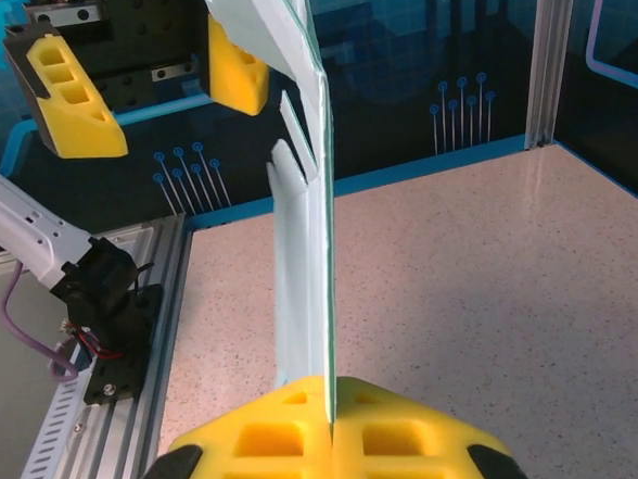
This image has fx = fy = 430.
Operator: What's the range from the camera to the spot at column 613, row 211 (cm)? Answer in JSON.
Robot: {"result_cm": 61.1}
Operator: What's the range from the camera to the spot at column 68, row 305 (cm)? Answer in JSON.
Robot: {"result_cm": 49.7}
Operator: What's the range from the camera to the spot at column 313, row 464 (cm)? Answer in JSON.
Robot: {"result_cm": 5.9}
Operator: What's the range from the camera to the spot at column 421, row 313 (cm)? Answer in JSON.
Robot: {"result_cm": 53.3}
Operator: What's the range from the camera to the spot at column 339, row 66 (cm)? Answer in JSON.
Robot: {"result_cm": 73.7}
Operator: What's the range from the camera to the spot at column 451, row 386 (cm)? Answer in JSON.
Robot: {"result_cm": 44.7}
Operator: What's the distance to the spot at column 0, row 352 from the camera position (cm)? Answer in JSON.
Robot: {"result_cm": 63.2}
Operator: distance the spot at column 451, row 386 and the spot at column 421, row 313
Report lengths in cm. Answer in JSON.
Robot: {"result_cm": 10.7}
